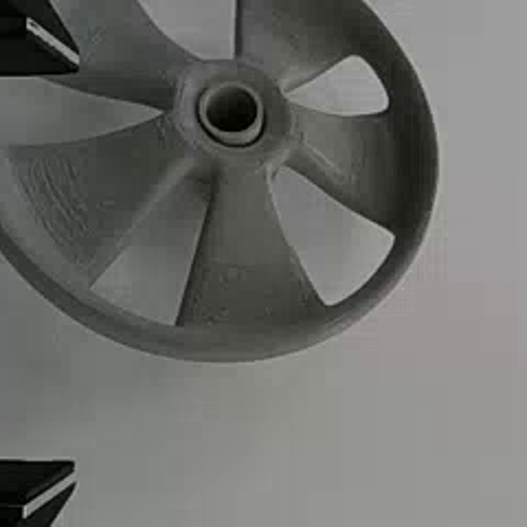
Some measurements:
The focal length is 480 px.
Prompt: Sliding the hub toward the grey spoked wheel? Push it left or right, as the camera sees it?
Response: Left.

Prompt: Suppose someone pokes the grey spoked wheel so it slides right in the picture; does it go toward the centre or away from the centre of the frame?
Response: Toward the centre.

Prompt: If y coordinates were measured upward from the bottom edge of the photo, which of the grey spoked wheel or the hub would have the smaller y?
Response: The grey spoked wheel.

